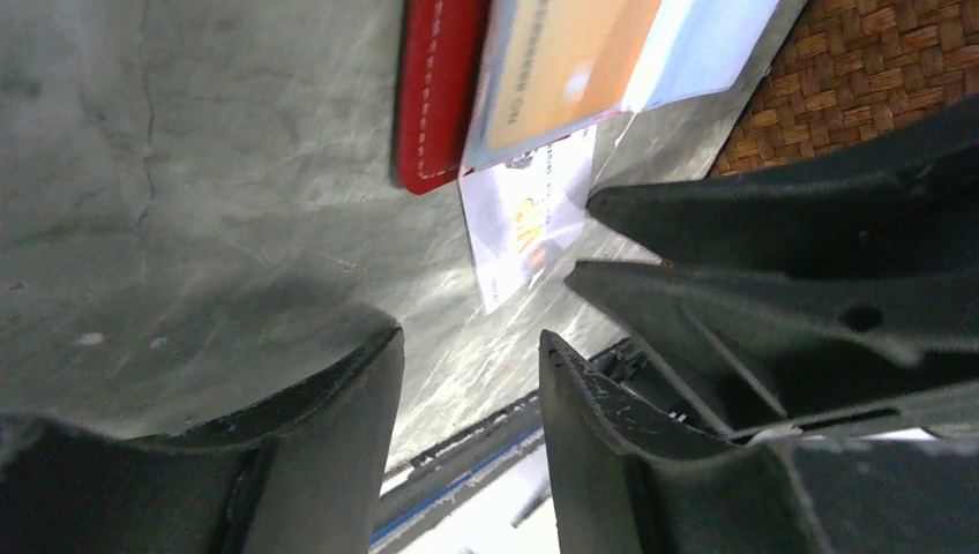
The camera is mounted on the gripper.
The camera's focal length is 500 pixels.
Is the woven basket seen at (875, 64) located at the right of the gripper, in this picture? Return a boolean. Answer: true
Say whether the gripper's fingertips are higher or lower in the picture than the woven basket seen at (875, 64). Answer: lower
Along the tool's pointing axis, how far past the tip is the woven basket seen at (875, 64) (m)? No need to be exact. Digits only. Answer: 0.13
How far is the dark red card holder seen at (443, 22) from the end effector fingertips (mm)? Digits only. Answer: 90
